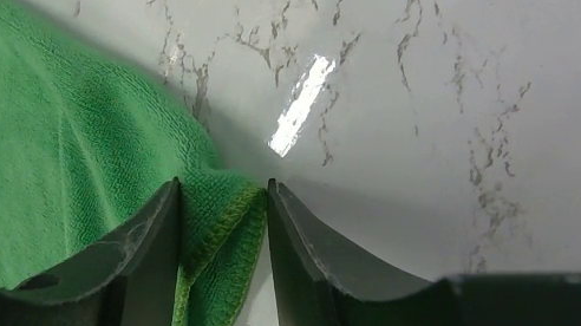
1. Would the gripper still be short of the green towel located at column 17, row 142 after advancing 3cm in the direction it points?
Yes
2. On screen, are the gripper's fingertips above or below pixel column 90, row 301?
Above
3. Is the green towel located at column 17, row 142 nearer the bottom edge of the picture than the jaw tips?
No
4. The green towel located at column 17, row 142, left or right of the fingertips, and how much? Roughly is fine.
Left: 10cm
